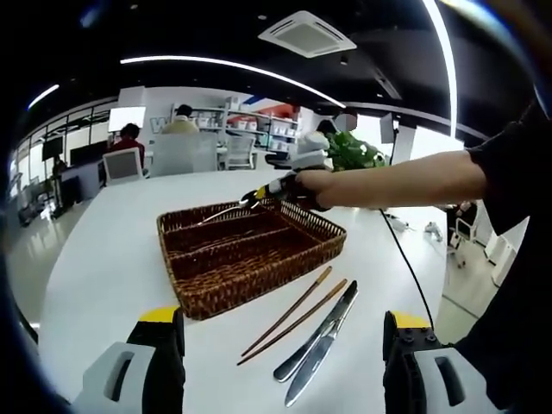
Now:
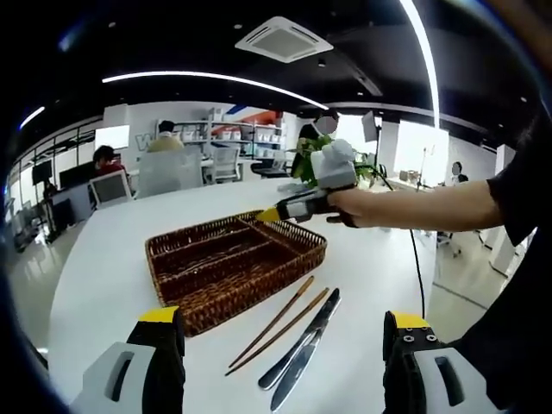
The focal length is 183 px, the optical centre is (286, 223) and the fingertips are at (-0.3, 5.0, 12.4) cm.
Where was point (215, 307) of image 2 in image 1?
[231, 289]
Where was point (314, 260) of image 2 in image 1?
[333, 250]
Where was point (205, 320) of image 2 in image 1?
[219, 302]
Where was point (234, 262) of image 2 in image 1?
[251, 245]
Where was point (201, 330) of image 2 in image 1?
[213, 313]
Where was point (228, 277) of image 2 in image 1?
[245, 260]
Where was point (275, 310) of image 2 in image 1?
[293, 297]
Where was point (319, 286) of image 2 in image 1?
[337, 277]
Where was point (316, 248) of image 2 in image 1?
[335, 238]
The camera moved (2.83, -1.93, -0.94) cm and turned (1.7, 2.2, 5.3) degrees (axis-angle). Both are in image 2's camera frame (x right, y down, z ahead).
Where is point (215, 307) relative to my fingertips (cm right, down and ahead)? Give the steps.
In image 1: (231, 289)
Lens distortion: too large to triangulate
Estimated depth ≈ 21.1 cm
Right of the camera ≈ -9.4 cm
Down from the camera ≈ 11.2 cm
From the fingertips = (right, down, depth) − fingertips = (-9.4, 11.2, 21.1) − (-0.3, 5.0, 12.4) = (-9.1, 6.2, 8.7) cm
Between the fingers? no
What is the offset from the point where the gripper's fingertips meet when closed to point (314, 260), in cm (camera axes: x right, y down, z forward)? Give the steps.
In image 1: (333, 250)
Lens distortion: too large to triangulate
Estimated depth ≈ 36.5 cm
Right of the camera ≈ 5.8 cm
Down from the camera ≈ 7.5 cm
From the fingertips = (right, down, depth) − fingertips = (5.8, 7.5, 36.5) − (-0.3, 5.0, 12.4) = (6.1, 2.5, 24.1) cm
Between the fingers? no
